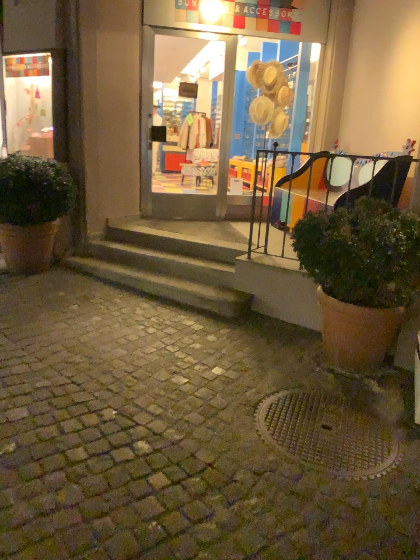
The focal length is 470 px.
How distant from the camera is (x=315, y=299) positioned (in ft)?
9.53

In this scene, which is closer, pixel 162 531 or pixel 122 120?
pixel 162 531

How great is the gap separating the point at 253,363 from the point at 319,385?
1.41 feet

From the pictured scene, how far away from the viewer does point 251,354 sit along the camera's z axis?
3066 mm

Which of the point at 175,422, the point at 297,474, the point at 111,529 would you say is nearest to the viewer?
the point at 111,529

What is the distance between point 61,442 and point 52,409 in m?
0.27

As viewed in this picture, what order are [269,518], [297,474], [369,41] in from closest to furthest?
[269,518] < [297,474] < [369,41]

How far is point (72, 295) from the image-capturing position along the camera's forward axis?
377 cm

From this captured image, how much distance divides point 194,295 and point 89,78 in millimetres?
2341

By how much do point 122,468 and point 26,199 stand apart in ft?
8.55

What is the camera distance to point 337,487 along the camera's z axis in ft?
6.41

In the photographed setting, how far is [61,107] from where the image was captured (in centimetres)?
425

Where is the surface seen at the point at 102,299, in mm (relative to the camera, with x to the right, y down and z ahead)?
(-850, 206, 3725)

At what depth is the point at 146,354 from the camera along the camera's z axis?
2.94 m

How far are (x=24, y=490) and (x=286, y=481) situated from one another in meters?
1.05

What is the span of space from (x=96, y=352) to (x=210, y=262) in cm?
161

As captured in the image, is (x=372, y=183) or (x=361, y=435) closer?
(x=361, y=435)

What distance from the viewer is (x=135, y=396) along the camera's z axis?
2484 mm

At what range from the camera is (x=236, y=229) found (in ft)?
16.3

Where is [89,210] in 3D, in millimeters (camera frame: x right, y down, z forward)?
(-1207, -645, 4711)

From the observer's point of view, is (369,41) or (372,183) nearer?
(372,183)

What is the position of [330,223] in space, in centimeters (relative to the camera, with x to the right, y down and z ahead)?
(71, -30, 275)

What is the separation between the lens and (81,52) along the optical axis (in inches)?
168
